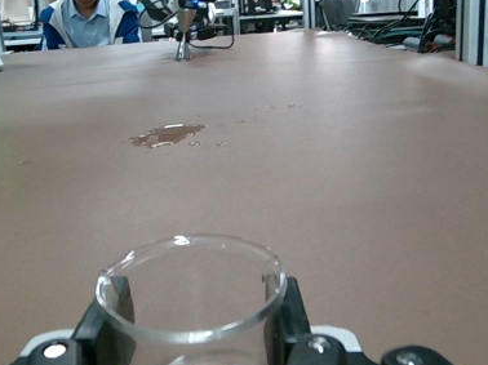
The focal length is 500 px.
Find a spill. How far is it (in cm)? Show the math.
Position in the image: (163, 136)
Opposite edges: (132, 141), (202, 129)
Span in pixels = sqrt((202 - 132)^2 + (141 - 129)^2) = 71 px
Physical span: about 7.7 cm
Distance = focal length * physical span / span in pixels = 500 * 7.7 / 71 = 54.2 cm
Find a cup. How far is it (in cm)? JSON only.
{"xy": [189, 303], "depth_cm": 15.7}
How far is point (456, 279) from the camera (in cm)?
23.1
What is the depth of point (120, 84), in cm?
88.7
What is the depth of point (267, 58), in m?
1.10
